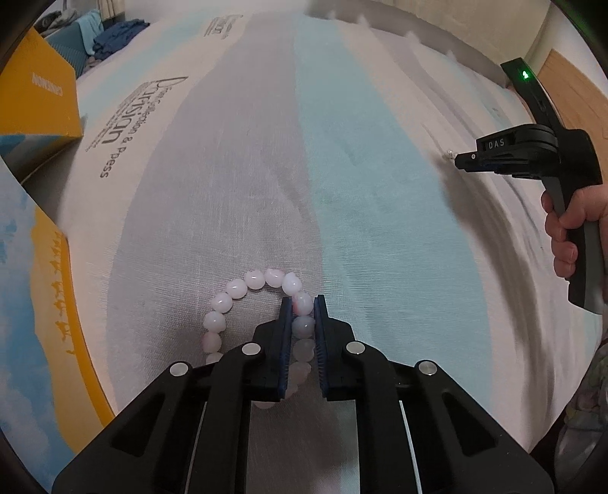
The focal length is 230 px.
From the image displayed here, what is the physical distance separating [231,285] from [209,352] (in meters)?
0.041

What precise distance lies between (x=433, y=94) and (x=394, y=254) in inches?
19.26

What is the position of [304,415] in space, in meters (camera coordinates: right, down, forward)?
(0.001, 0.096, 0.109)

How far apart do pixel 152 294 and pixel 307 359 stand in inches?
4.03

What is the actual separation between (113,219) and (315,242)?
6.36 inches

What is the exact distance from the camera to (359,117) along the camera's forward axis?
256 mm

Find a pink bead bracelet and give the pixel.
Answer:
(236, 288)

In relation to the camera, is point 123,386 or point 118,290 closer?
point 123,386

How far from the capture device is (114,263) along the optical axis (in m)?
0.126

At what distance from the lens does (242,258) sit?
0.146m

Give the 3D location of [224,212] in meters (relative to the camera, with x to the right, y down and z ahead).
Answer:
(-0.056, -0.027, 0.159)

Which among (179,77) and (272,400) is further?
(179,77)

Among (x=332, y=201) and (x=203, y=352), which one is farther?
(x=332, y=201)

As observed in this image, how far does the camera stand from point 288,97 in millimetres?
258

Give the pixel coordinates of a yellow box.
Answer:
[42,103]

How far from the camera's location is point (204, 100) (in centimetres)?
23.5

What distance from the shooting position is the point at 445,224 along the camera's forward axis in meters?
0.189

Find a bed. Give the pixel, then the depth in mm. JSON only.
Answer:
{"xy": [266, 171], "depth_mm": 184}

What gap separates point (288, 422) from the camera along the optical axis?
106 mm

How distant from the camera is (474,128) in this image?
0.356m
